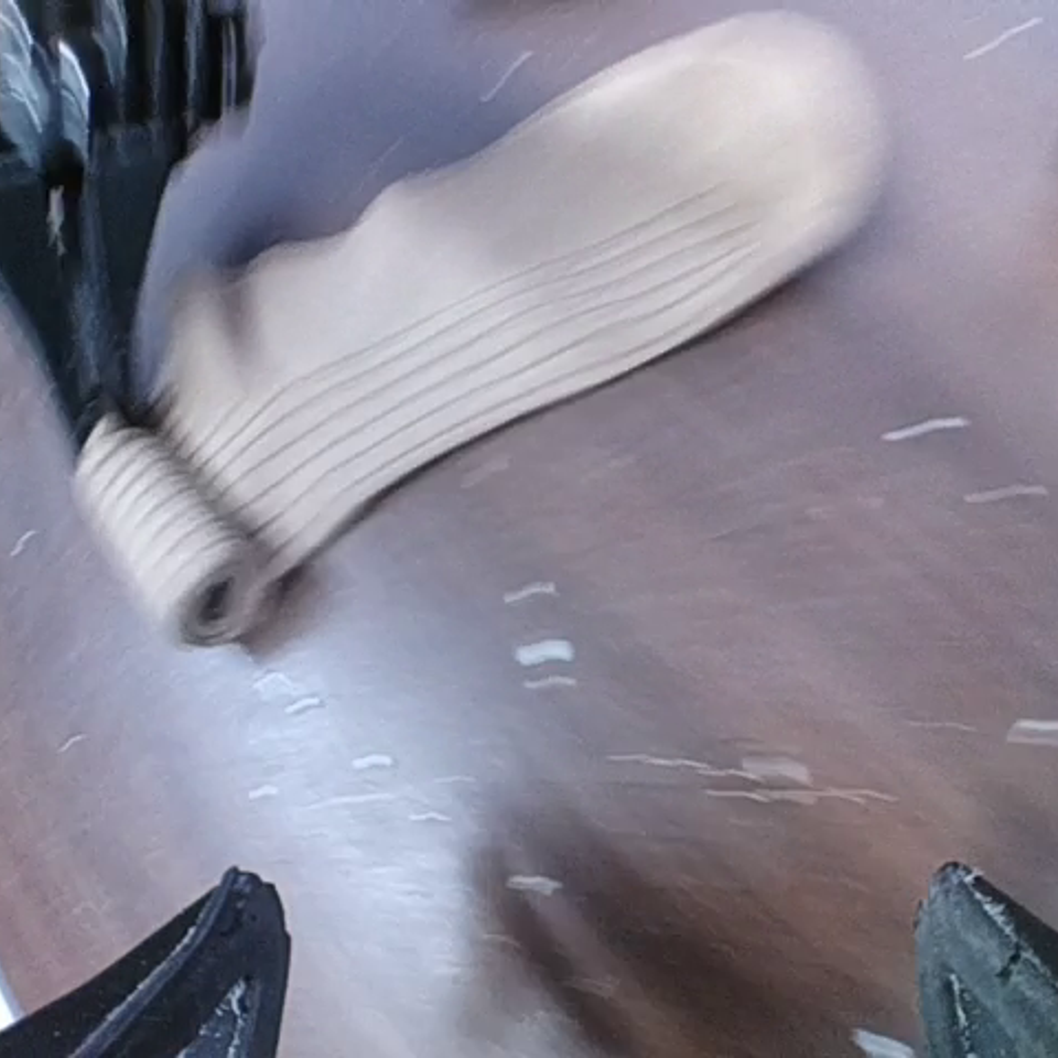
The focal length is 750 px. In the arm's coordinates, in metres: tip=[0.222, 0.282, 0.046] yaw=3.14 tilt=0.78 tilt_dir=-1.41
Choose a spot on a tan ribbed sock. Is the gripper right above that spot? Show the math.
Tan ribbed sock: pixel (514, 276)
Where the gripper would land: (630, 889)
Error right in the picture ≈ -0.022 m
Error up in the picture ≈ 0.136 m
Picture right, in the arm's axes = (cos(yaw), sin(yaw)) = (cos(3.14), sin(3.14)) = (-1.000, 0.002)
Picture up, in the arm's axes = (-sin(yaw), cos(yaw)) = (-0.002, -1.000)
Move = error right · picture right + error up · picture up = -0.022 · (-1.000, 0.002) + 0.136 · (-0.002, -1.000) = (0.022, -0.136) m
New position = tip + move = (0.222, 0.282) + (0.022, -0.136) = (0.244, 0.146) m
Distance to move = √(0.022² + (-0.136)²) = 0.138 m
Lined up (within 0.02 m)? 0.138 ≥ 0.02, so no
